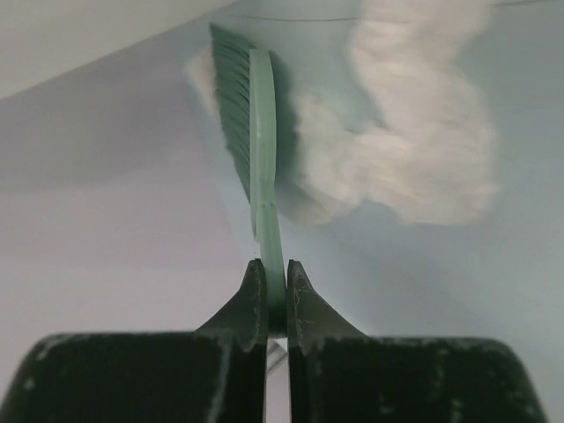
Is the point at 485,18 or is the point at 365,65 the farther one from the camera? The point at 365,65, I'd say.
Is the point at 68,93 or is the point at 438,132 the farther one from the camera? The point at 68,93, I'd say.
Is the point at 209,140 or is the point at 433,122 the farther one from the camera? The point at 209,140, I'd say.
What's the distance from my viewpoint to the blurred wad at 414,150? Its depth is about 155mm.
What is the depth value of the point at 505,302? The point at 505,302 sits about 163mm away.
